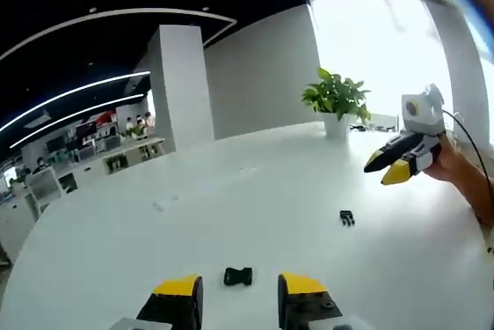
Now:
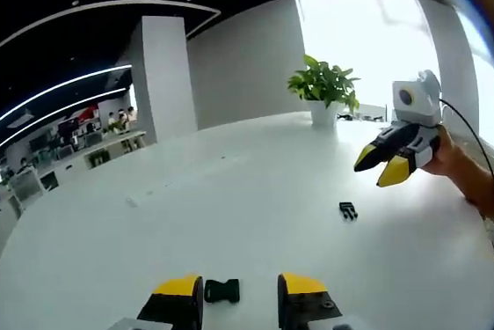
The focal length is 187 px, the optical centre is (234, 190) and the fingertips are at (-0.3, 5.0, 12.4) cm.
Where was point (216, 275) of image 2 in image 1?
[233, 265]
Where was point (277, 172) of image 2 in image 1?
[289, 182]
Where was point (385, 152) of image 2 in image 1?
[391, 157]
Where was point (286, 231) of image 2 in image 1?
[293, 234]
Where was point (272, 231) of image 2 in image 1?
[281, 233]
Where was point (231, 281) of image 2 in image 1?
[246, 269]
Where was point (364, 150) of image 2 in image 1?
[373, 155]
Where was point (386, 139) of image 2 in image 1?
[393, 146]
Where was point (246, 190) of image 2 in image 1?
[260, 198]
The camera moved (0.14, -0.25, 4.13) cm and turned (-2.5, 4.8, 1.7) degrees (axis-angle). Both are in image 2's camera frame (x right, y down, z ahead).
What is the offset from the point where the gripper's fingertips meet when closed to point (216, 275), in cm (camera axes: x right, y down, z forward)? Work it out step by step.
Match in image 1: (233, 265)
Lens distortion: small
With the camera's turn undone = (233, 265) rotated by (2.5, -4.8, -1.7) degrees = (220, 256)
Disparity in y = 256 − 275 = -19 px
Pixels from centre = 256 − 190 = 66 px
Depth = (focal length × move down − pixels from centre × move ahead) / disparity = (187 × (-0.25) − 66 × 4.13) / (-19) = (-46.75 − 272.58) / (-19) = -319.33 / (-19) = 16.8 cm
Right of the camera ≈ -1.7 cm
Down from the camera ≈ 8.1 cm
Offset = (right, down, depth) − fingertips = (-1.7, 8.1, 16.8) − (-0.3, 5.0, 12.4) = (-1.4, 3.1, 4.4) cm
If I closed now, would that point be between the fingertips? no
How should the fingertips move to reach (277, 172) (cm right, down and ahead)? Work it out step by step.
Match in image 1: (289, 182)
Lens distortion: small
With the camera's turn undone = (289, 182) rotated by (2.5, -4.8, -1.7) degrees = (272, 173)
Disparity in x = 272 − 277 = -5 px, too small to triangulate
Estimated depth ≈ 35.1 cm
Right of the camera ≈ 8.2 cm
Down from the camera ≈ -3.6 cm
Offset = (right, down, depth) − fingertips = (8.2, -3.6, 35.1) − (-0.3, 5.0, 12.4) = (8.5, -8.6, 22.7) cm
If I closed now, would that point be between the fingertips? no
